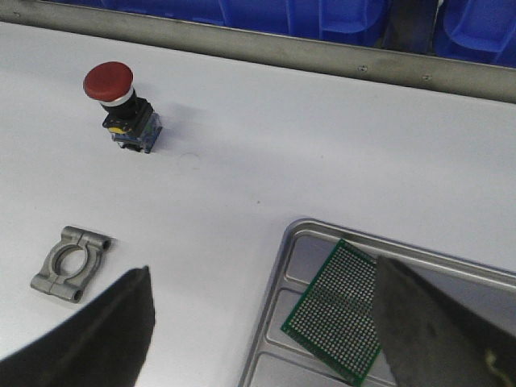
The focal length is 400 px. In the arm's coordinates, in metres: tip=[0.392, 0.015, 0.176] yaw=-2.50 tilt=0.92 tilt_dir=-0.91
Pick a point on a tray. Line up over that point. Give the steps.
Tray: at (278, 363)
Where the gripper would land: (275, 370)
Offset right in the image ≈ 0.002 m
Offset up in the image ≈ 0.005 m
Image right, in the arm's axes = (cos(yaw), sin(yaw)) = (cos(-2.50), sin(-2.50)) = (-0.801, -0.598)
Image up, in the arm's axes = (-sin(yaw), cos(yaw)) = (0.598, -0.801)
Move = offset right × image right + offset up × image up = 0.002 × (-0.801, -0.598) + 0.005 × (0.598, -0.801) = (0.001, -0.005) m
New position = tip + move = (0.392, 0.015) + (0.001, -0.005) = (0.393, 0.010) m
Length of the move = √(0.001² + (-0.005)²) = 0.005 m
Lined up before the move (within 0.02 m)? 0.005 < 0.02, so yes
